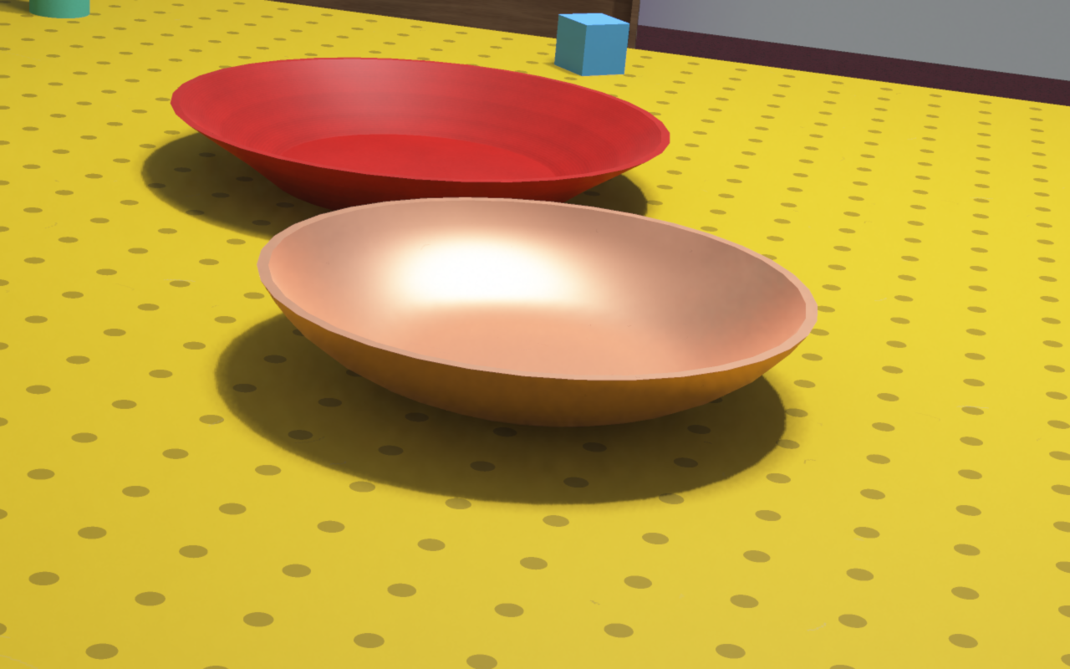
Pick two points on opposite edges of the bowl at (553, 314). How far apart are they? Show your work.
Real size ≈ 13.5 cm
Opposite edges: (269, 292), (809, 334)
Size in the image = sqrt((809 - 269)^2 + (334 - 292)^2) = 542 px
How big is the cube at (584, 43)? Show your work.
Real size ≈ 3.2 cm
Opposite edges: (556, 41), (626, 48)
Size in the image = sqrt((626 - 556)^2 + (48 - 41)^2) = 70 px
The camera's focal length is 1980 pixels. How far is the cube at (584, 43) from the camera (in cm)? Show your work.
Distance from the camera = focal length * real size / size in the image = 1980 * 3.2 / 70 = 90.5 cm
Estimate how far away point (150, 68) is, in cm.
83.0
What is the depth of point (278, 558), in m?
0.42
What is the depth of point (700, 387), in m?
0.47
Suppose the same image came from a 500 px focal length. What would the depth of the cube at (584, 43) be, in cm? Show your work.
Distance from the camera = focal length * real size / size in the image = 500 * 3.2 / 70 = 22.9 cm
